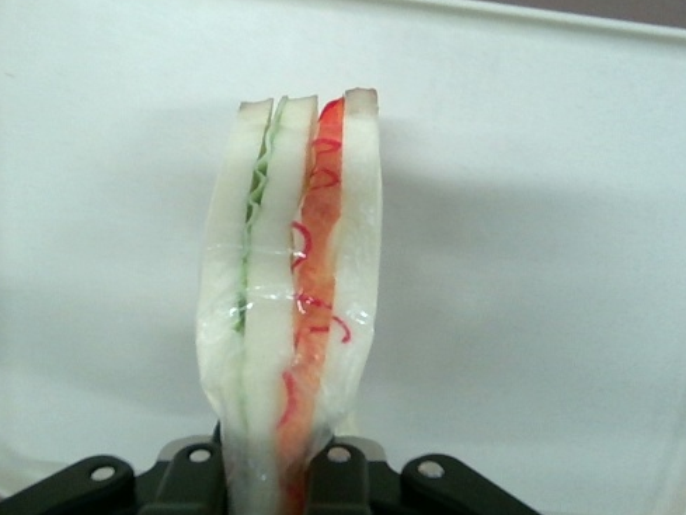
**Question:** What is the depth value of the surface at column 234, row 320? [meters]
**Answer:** 0.126 m

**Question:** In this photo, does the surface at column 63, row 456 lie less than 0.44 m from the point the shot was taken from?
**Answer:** yes

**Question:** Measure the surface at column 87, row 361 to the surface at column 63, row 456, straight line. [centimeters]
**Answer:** 5.9 cm

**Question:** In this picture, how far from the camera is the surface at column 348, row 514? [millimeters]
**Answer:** 93 mm

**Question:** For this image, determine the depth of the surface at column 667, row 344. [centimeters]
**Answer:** 27.2 cm

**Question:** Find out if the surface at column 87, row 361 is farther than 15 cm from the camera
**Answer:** yes

